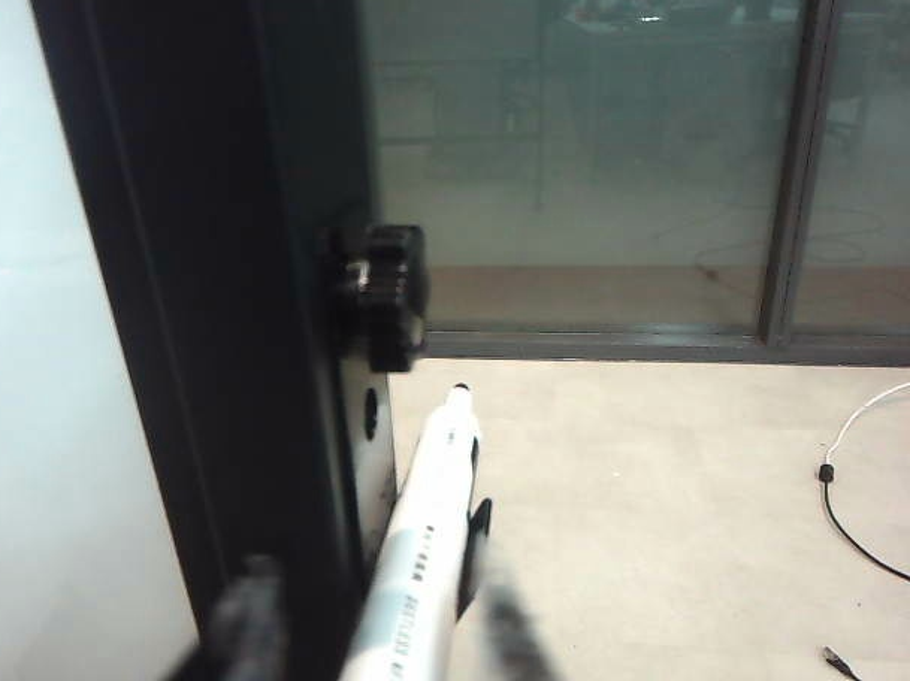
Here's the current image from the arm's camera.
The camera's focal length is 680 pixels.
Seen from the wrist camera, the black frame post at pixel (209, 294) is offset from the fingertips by 2.0 cm left.
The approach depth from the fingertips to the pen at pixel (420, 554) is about 1.2 cm.
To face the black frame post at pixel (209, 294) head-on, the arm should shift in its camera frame up.
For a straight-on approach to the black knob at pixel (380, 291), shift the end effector 0.0 cm right and 3.6 cm up.
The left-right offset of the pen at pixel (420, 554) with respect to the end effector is 0.5 cm right.
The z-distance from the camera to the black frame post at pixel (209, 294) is 8.6 cm.
